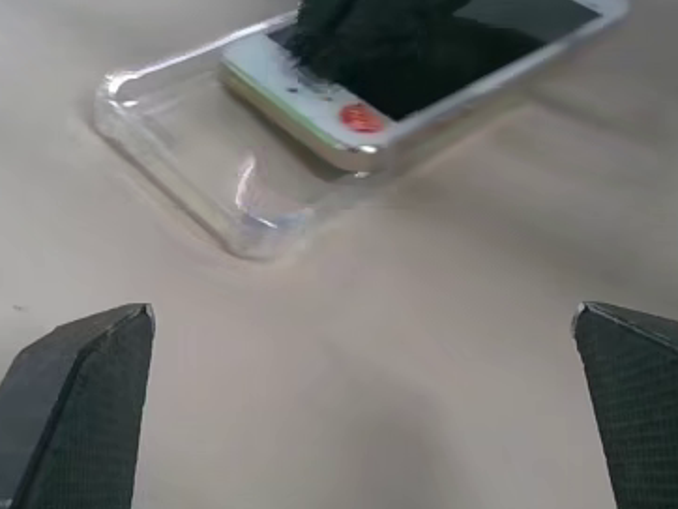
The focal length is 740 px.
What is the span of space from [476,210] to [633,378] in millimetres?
97

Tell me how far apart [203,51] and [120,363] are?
126mm

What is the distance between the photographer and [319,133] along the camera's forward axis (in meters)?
0.17

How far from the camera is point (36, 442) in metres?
0.06

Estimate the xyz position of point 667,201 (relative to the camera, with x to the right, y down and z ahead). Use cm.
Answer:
(8.7, -1.4, 20.0)

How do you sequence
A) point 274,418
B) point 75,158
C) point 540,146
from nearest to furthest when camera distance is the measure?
point 274,418 → point 75,158 → point 540,146

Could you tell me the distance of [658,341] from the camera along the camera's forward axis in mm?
83

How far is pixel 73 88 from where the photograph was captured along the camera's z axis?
17.8 centimetres

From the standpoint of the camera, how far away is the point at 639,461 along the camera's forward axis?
0.276 ft

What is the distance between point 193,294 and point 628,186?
4.80 inches

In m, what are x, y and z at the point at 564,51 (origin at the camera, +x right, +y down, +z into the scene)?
(0.067, -0.060, 0.226)

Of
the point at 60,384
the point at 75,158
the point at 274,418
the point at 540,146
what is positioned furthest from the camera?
the point at 540,146

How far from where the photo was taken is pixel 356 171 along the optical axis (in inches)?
7.04

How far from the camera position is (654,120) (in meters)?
0.23

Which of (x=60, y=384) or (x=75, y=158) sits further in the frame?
(x=75, y=158)

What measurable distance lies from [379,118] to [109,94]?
0.212ft

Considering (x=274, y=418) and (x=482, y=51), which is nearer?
(x=274, y=418)

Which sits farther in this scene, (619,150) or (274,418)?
(619,150)

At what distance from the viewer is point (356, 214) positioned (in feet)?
0.56

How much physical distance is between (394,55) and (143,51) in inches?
2.55

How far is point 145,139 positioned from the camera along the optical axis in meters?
0.17

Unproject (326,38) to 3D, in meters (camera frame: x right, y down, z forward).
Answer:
(-0.003, -0.050, 0.175)
